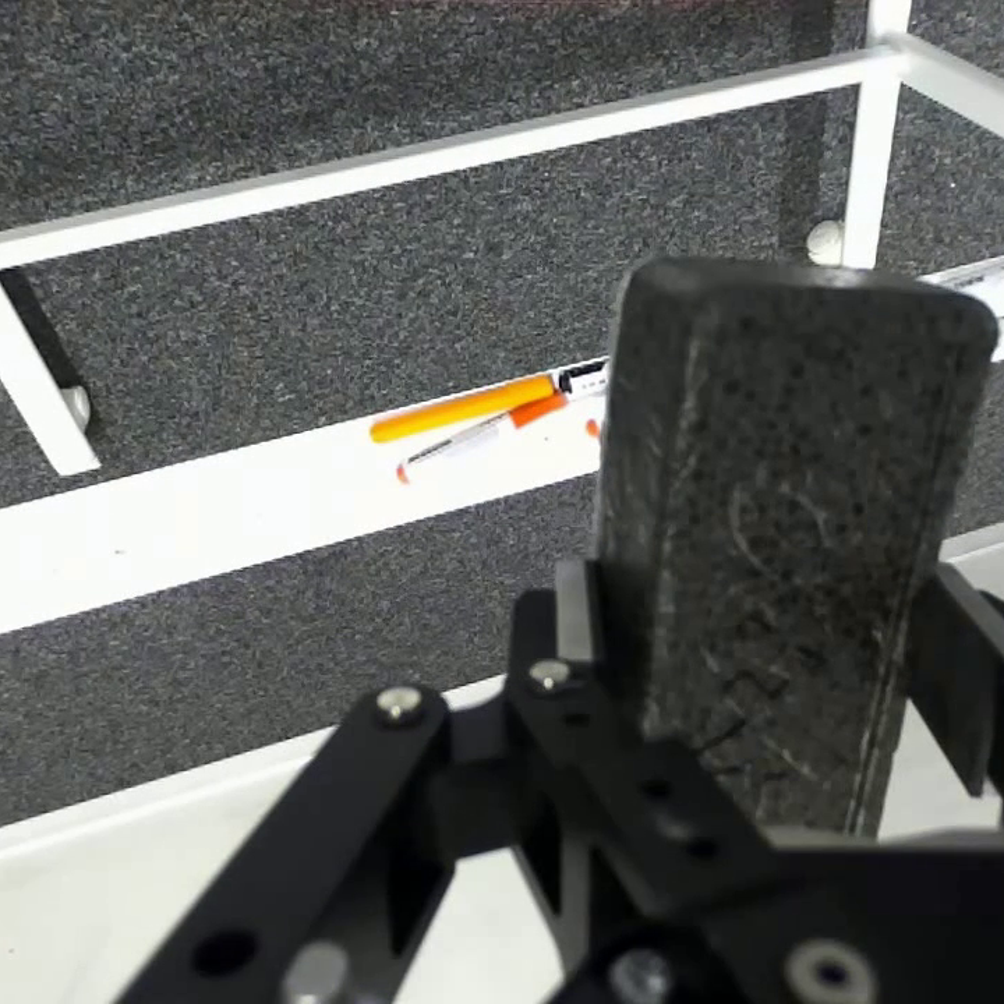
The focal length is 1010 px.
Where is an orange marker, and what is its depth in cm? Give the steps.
Position in the image: (530, 388)
Edges: (371, 435), (554, 383)
Size in the image = sqrt((554 - 371)**2 + (435 - 383)**2) = 190 px
Physical size ~ 13.5 cm
Distance = focal length * physical size / size in the image = 1010 * 13.5 / 190 = 71.8 cm
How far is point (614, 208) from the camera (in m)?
1.486
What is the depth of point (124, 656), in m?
1.847
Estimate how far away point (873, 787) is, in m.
0.166
